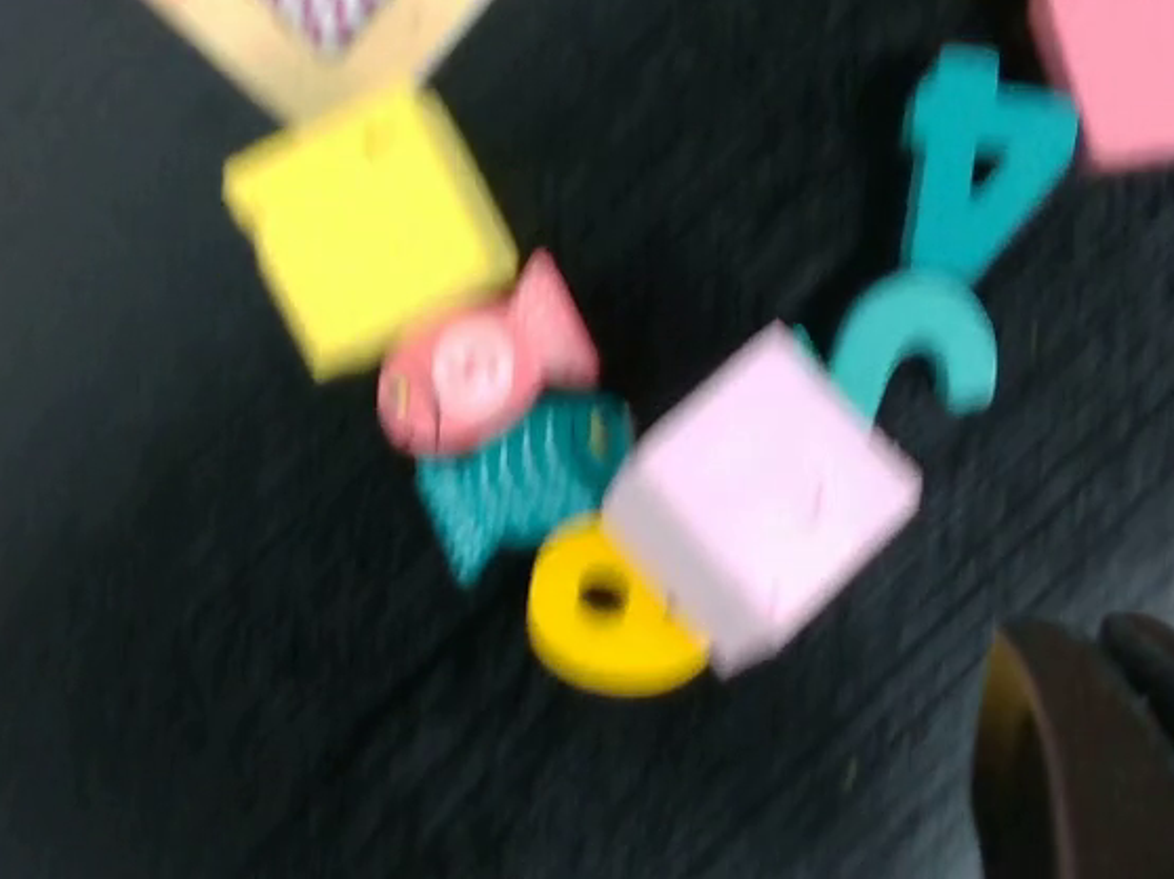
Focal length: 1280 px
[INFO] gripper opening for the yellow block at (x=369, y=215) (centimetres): 4.3
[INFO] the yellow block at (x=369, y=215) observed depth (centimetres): 22.7
